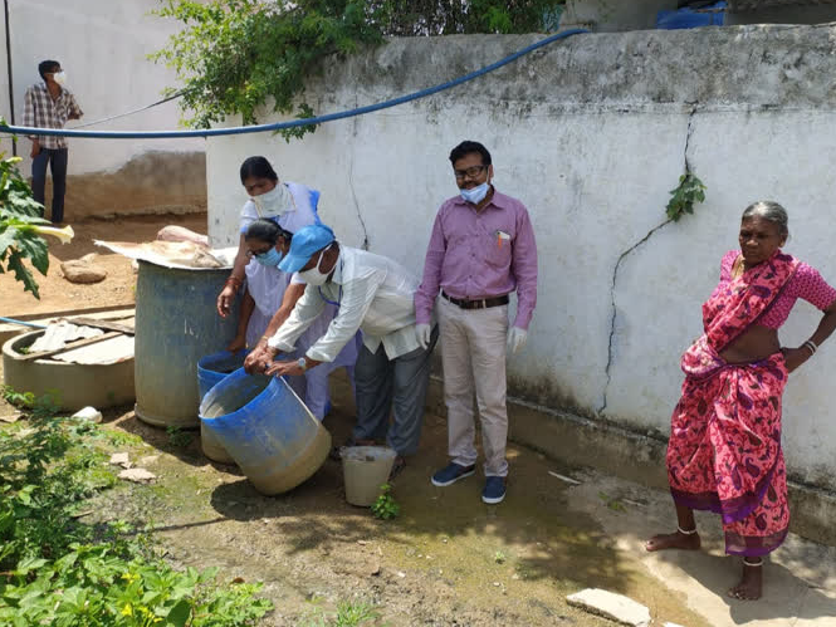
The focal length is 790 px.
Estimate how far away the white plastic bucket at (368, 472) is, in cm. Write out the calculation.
Edges: (368, 445), (368, 507)
True span ≈ 30.9 cm
Span in pixels = 507 − 445 = 62 px
Distance = focal length × true span ÷ span in pixels = 790 × 30.9 ÷ 62 = 393.7 cm
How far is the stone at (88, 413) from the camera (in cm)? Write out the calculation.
Edges: (72, 414), (102, 419)
True span ≈ 18.3 cm
Span in pixels = √((102 − 72)² + (419 − 414)²) = 30 px
Distance = focal length × true span ÷ span in pixels = 790 × 18.3 ÷ 30 = 481.9 cm
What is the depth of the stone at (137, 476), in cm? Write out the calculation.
Edges: (117, 474), (156, 476)
True span ≈ 19.8 cm
Span in pixels = √((156 − 117)² + (476 − 474)²) = 39 px
Distance = focal length × true span ÷ span in pixels = 790 × 19.8 ÷ 39 = 401.1 cm
